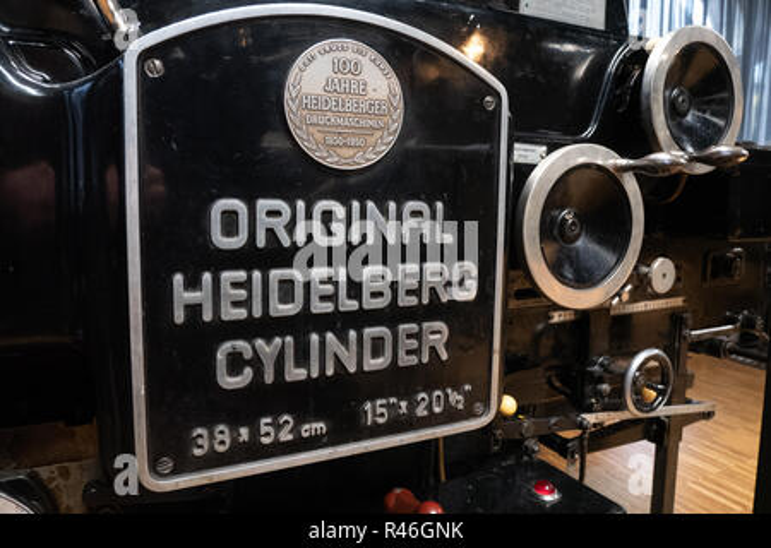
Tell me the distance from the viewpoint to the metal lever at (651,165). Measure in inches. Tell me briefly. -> The depth at the metal lever at (651,165) is 30.0 in.
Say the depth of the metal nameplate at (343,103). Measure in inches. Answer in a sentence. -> The metal nameplate at (343,103) appears at a camera distance of 24.8 in.
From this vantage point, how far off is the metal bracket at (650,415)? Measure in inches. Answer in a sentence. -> From the look of it, the metal bracket at (650,415) is 35.9 in from the camera.
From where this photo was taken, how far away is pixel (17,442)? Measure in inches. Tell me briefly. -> The picture puts pixel (17,442) at a depth of 28.1 in.
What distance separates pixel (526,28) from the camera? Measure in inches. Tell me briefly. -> Pixel (526,28) lies at roughly 32.5 in from the camera.
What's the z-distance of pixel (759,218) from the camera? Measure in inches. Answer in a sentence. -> The estimated depth of pixel (759,218) from the camera is 36.9 in.
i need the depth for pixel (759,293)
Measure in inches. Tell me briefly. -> The distance between the lens and pixel (759,293) is 42.4 in.
